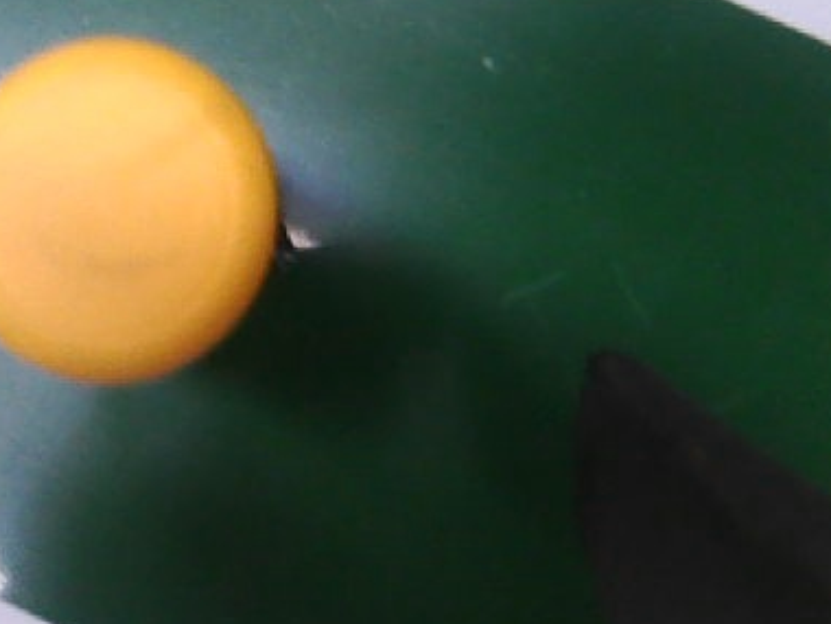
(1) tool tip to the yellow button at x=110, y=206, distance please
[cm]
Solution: ~3.4 cm
